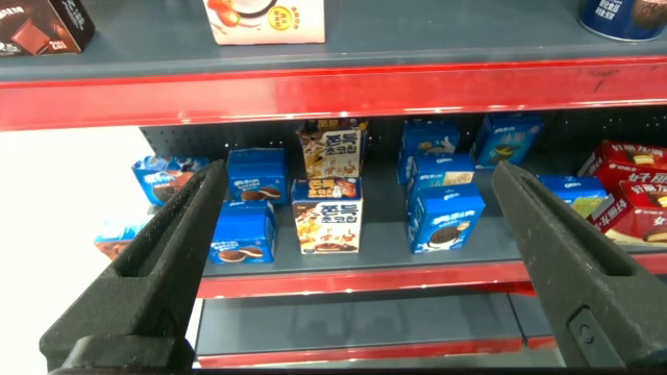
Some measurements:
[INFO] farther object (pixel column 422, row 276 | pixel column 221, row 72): Pixel column 422, row 276.
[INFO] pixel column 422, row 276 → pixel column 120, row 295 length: 57.4 centimeters.
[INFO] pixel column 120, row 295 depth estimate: 7.2 centimeters.
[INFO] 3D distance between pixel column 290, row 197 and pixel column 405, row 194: 23.0 centimeters.
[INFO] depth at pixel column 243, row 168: 61.9 centimeters.
